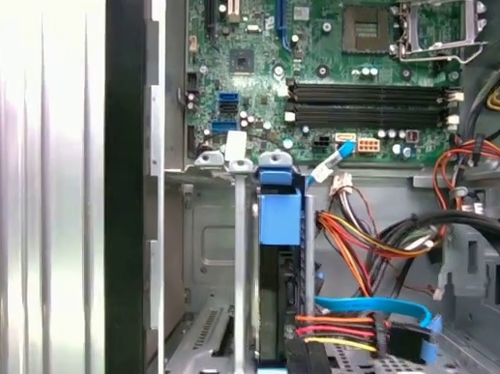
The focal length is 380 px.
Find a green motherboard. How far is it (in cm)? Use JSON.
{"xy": [293, 66], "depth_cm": 34.0}
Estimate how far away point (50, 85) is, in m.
0.350
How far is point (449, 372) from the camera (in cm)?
25.8
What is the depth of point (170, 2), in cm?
29.5
